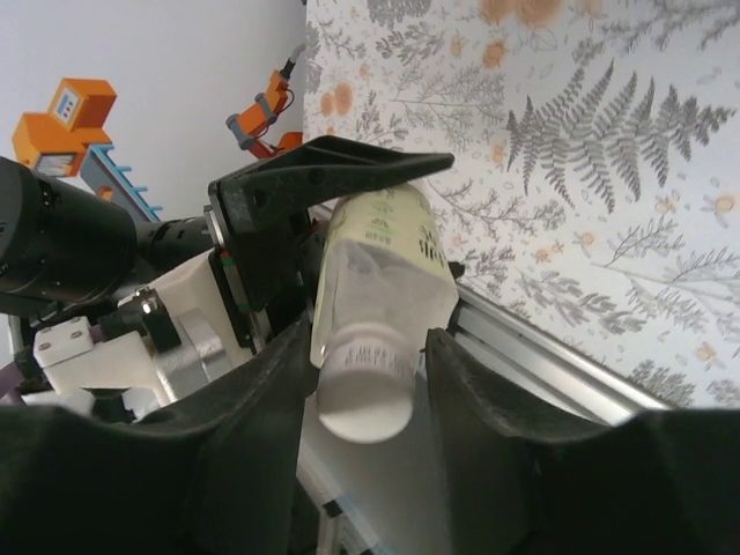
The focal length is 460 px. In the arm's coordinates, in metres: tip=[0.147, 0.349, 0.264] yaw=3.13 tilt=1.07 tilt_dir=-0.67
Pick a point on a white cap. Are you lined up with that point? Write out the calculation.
White cap: pixel (368, 397)
Spot straight below the gripper: (697, 240)
Gap right in the picture ≈ 0.017 m (as if seen from straight overhead; perspective puts the point's pixel left of the landing spot)
Gap up in the picture ≈ -0.012 m
Picture right, in the arm's axes = (cos(yaw), sin(yaw)) = (cos(3.13), sin(3.13)) = (-1.000, 0.012)
Picture up, in the arm's axes = (-sin(yaw), cos(yaw)) = (-0.012, -1.000)
Move = gap right * picture right + gap up * picture up = 0.017 * (-1.000, 0.012) + (-0.012) * (-0.012, -1.000) = (-0.017, 0.012) m
New position = tip + move = (0.147, 0.349) + (-0.017, 0.012) = (0.130, 0.361) m
Distance to move = sqrt((-0.017)^2 + 0.012^2) = 0.021 m
Lined up (within 0.02 m)? 0.021 >= 0.02, so no
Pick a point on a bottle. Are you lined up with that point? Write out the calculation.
Bottle: pixel (384, 283)
Spot straight below the gripper: (697, 240)
Gap right in the picture ≈ -0.011 m
Gap up in the picture ≈ 0.011 m (as if seen from straight overhead; perspective puts the point's pixel below the landing spot)
Picture right, in the arm's axes = (cos(yaw), sin(yaw)) = (cos(3.13), sin(3.13)) = (-1.000, 0.012)
Picture up, in the arm's axes = (-sin(yaw), cos(yaw)) = (-0.012, -1.000)
Move = gap right * picture right + gap up * picture up = -0.011 * (-1.000, 0.012) + 0.011 * (-0.012, -1.000) = (0.011, -0.011) m
New position = tip + move = (0.147, 0.349) + (0.011, -0.011) = (0.158, 0.338) m
Distance to move = sqrt(0.011^2 + (-0.011)^2) = 0.016 m
Lined up (within 0.02 m)? 0.016 < 0.02, so yes
